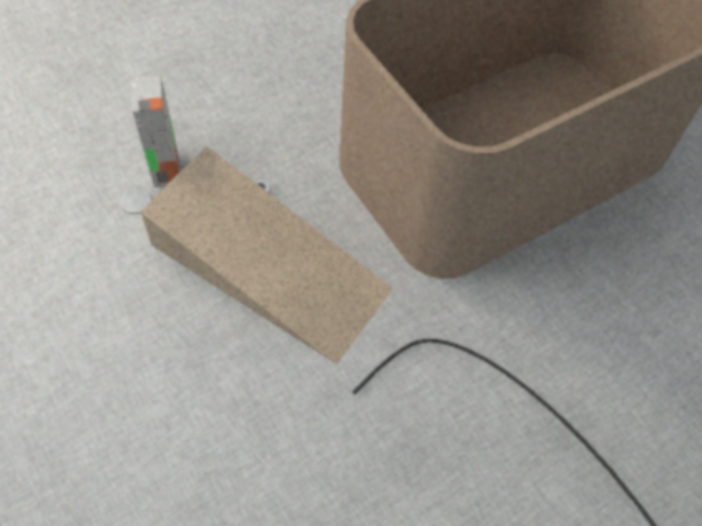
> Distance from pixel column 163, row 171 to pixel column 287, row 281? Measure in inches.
5.3
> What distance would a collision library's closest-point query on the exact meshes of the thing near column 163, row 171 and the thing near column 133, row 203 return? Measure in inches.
0.2
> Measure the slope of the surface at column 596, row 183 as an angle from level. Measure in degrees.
90
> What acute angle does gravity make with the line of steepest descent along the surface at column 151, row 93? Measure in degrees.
89
